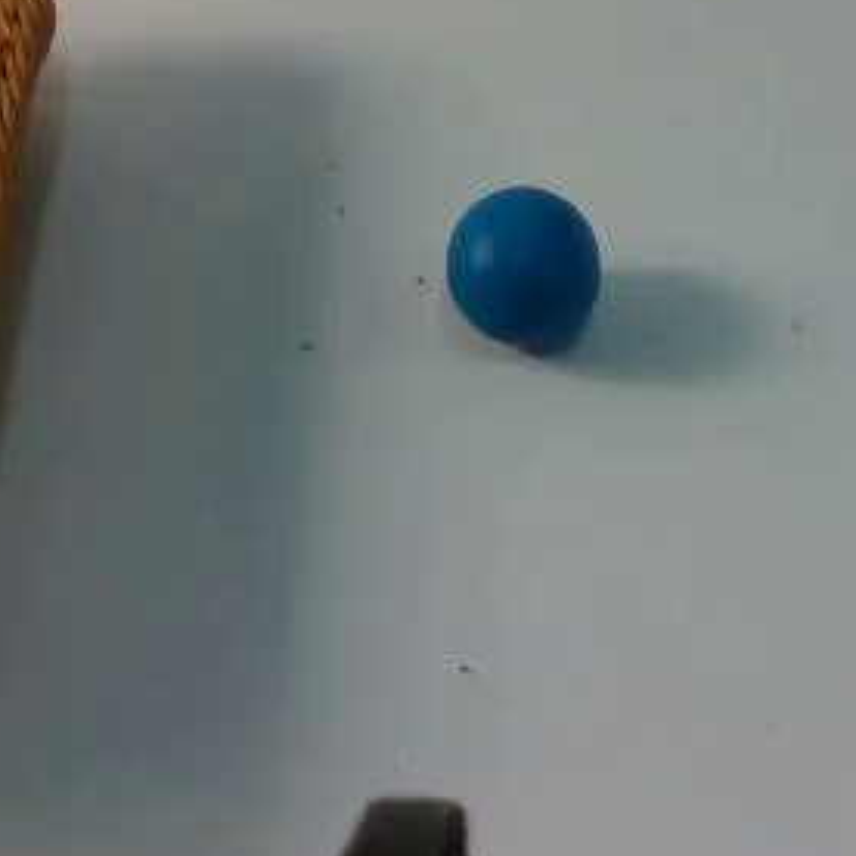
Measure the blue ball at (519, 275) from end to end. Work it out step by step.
Actual span ~ 4.1 cm
Endpoints: (497, 339), (549, 193)
Apparent span = sqrt((549 - 497)**2 + (339 - 193)**2) = 155 px
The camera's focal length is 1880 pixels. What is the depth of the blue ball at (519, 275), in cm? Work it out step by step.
Distance = focal length * actual span / apparent span = 1880 * 4.1 / 155 = 49.7 cm
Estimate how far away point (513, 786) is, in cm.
43.6
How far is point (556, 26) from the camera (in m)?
0.627
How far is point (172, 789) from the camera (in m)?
0.444
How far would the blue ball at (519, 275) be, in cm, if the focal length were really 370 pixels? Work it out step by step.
Distance = focal length * actual span / apparent span = 370 * 4.1 / 155 = 9.8 cm
